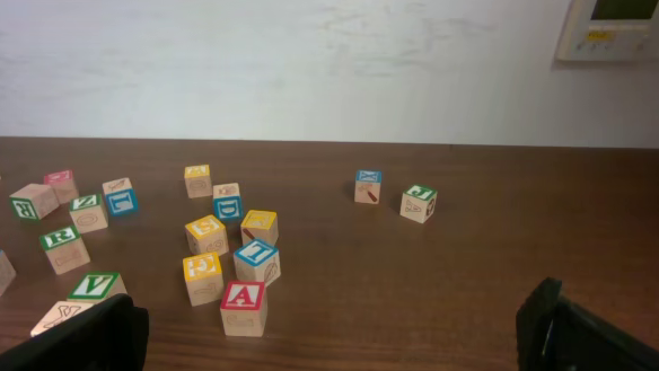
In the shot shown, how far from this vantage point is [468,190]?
49.9 cm

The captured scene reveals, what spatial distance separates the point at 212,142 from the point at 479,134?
0.453 meters

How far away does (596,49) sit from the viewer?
1.766 feet

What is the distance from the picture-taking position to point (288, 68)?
57.2 centimetres

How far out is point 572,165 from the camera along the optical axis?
572mm

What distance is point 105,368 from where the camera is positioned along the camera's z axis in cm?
7.7

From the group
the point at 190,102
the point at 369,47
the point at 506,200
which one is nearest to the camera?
the point at 506,200

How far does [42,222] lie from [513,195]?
1.920 feet

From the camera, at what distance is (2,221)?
414 millimetres

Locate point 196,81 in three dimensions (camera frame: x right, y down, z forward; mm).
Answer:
(-215, -168, 584)

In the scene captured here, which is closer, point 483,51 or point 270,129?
point 483,51

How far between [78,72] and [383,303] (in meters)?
0.598

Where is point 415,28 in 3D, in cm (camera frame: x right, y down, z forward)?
(12.6, -23.1, 54.1)

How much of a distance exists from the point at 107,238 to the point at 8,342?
0.132m

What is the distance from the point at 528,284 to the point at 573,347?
0.306 metres

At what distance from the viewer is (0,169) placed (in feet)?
1.724

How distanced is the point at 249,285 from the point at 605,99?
2.037 feet

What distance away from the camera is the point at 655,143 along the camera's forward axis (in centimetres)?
62.9

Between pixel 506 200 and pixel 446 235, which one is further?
pixel 506 200

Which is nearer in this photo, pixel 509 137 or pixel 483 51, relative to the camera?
pixel 483 51

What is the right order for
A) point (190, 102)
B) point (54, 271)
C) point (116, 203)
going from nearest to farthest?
point (54, 271) < point (116, 203) < point (190, 102)

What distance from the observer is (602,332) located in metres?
0.071

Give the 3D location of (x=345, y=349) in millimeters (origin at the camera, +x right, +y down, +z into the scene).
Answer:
(12, 126, 282)
